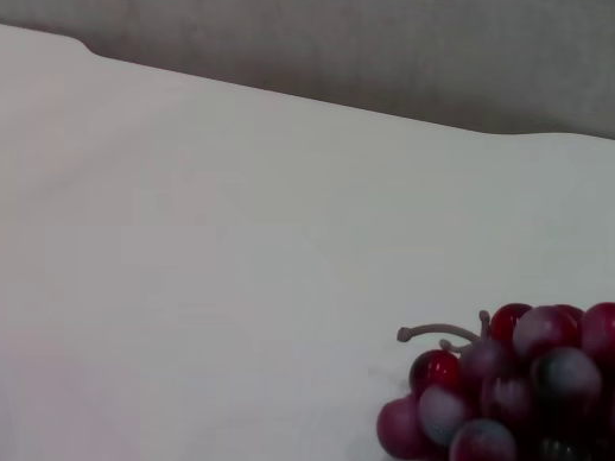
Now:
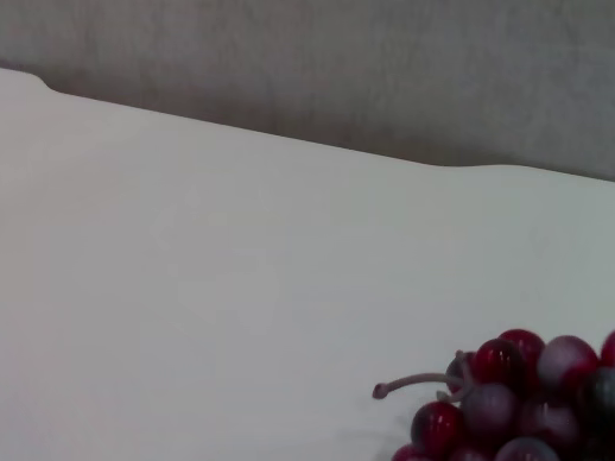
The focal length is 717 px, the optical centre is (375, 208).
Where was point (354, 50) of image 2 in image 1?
[402, 13]
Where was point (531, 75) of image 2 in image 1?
[589, 39]
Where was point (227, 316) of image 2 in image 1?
[280, 287]
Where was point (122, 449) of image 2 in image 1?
[182, 421]
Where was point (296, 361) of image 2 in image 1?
[352, 334]
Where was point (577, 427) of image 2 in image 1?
moved
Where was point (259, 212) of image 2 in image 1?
[307, 180]
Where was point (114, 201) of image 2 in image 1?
[162, 168]
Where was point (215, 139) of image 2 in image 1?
[259, 105]
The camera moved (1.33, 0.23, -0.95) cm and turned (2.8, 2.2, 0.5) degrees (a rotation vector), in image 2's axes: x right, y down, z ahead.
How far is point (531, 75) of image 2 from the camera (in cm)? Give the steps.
In image 1: (589, 39)
Lens distortion: small
Corrected for the turn = (589, 39) rotated by (-2.8, -2.2, -0.5) degrees = (556, 75)
Parallax in x = 556 - 531 = 25 px
Pixels from centre = 556 - 375 = 181 px
Depth = (focal length * move right - pixels from centre * move ahead) / parallax = (717 * 1.33 - 181 * (-0.95)) / 25 = (953.61 - (-171.95)) / 25 = 1125.56 / 25 = 45.0 cm
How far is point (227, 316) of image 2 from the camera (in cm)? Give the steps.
In image 1: (280, 287)
Lens distortion: small
Corrected for the turn = (280, 287) rotated by (-2.8, -2.2, -0.5) degrees = (252, 324)
Parallax in x = 252 - 227 = 25 px
Pixels from centre = 252 - 375 = -123 px
Depth = (focal length * move right - pixels from centre * move ahead) / parallax = (717 * 1.33 - (-123) * (-0.95)) / 25 = (953.61 - 116.85) / 25 = 836.76 / 25 = 33.5 cm
